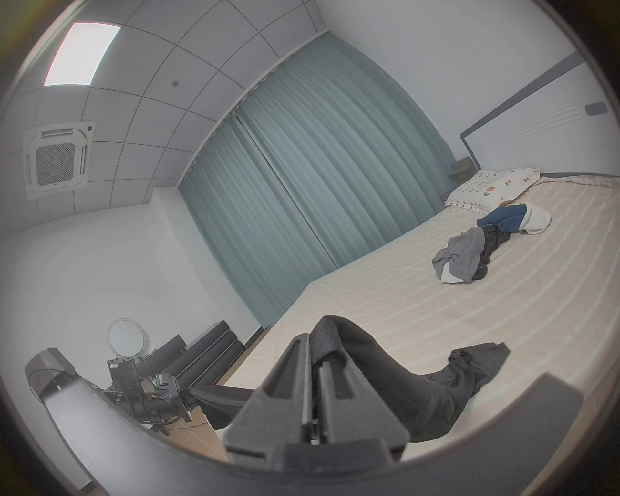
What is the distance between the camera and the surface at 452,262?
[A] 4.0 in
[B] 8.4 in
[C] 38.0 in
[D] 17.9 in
D
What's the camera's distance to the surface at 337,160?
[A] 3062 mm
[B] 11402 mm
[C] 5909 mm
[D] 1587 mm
D
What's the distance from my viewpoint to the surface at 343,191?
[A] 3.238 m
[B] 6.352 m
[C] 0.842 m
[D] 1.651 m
D
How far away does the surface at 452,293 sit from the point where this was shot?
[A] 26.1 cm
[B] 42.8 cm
B
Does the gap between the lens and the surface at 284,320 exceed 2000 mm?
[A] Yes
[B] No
B
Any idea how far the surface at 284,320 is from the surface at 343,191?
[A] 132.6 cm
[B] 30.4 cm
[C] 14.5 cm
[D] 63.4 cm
A
